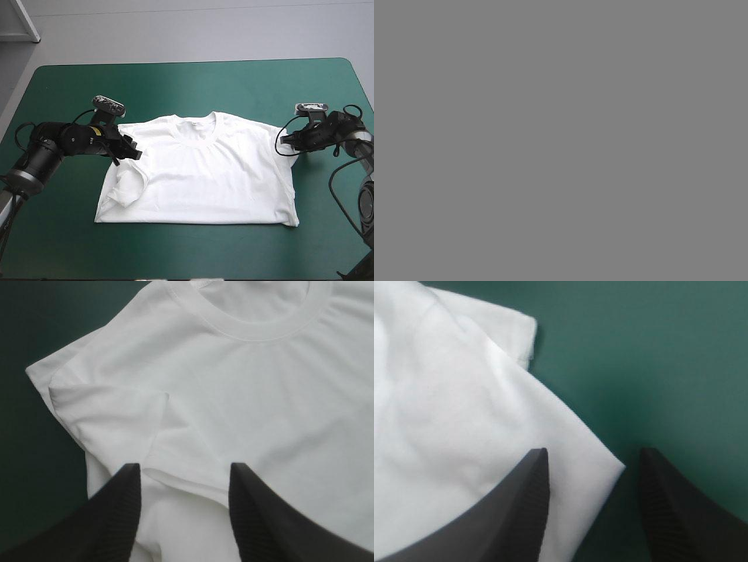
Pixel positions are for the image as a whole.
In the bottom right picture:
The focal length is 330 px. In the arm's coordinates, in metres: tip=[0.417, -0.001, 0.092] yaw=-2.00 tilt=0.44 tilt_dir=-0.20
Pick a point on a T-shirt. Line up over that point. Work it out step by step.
T-shirt: at (461, 408)
Spot straight below the gripper: (592, 470)
Offset right in the image ≈ -0.053 m
Offset up in the image ≈ 0.022 m
Image right, in the arm's axes = (cos(yaw), sin(yaw)) = (cos(-2.00), sin(-2.00)) = (-0.416, -0.909)
Image up, in the arm's axes = (-sin(yaw), cos(yaw)) = (0.909, -0.416)
Move = offset right * image right + offset up * image up = -0.053 * (-0.416, -0.909) + 0.022 * (0.909, -0.416) = (0.042, 0.039) m
Goal = tip + move = (0.417, -0.001) + (0.042, 0.039) = (0.459, 0.038) m
Distance to move = sqrt(0.042^2 + 0.039^2) = 0.057 m
Lined up already (within 0.02 m)? 0.057 >= 0.02, so no
